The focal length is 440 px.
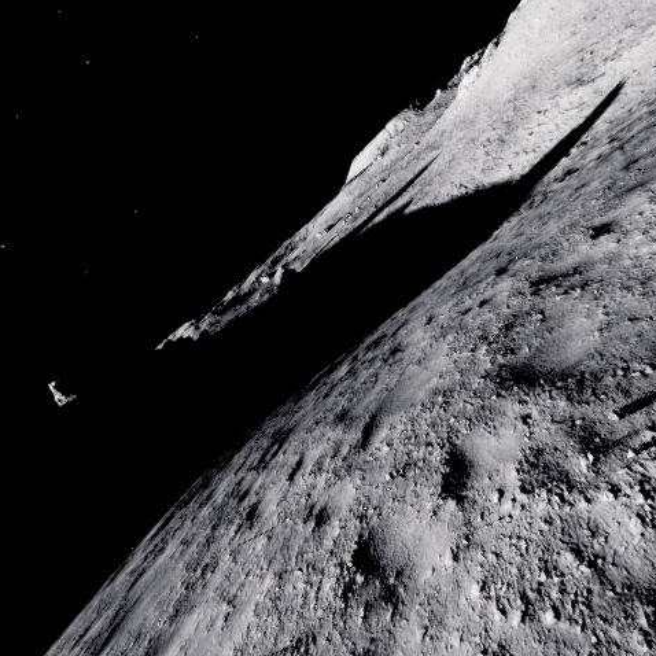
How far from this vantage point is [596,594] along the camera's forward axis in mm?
2246

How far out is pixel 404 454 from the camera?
15.7ft

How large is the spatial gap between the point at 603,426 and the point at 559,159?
2842 centimetres

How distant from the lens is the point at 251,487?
29.2 ft

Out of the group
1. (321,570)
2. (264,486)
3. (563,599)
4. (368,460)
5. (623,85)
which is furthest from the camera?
(623,85)

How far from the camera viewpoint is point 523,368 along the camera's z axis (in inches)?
169

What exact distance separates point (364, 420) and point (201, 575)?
135 inches

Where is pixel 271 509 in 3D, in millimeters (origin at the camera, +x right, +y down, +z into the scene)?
(-826, 2666, 6910)

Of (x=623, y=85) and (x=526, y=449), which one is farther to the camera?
(x=623, y=85)

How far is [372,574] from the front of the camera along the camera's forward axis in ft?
12.3

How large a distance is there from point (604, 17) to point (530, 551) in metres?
54.1

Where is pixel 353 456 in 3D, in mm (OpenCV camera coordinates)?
(348, 1627, 5889)

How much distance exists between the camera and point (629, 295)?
3943 millimetres

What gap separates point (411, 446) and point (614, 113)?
26.8m

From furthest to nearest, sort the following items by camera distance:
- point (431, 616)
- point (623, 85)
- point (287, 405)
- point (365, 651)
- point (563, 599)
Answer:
point (623, 85), point (287, 405), point (365, 651), point (431, 616), point (563, 599)

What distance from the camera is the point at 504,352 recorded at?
492cm

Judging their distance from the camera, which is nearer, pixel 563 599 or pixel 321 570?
pixel 563 599

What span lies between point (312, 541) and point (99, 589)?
31.1 feet

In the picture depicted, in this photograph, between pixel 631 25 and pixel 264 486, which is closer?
pixel 264 486

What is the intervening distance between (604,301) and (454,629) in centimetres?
316

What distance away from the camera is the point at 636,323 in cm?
353

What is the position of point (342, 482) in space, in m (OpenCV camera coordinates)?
(0.19, 1.83, 5.52)

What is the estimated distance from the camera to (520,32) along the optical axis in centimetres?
6456
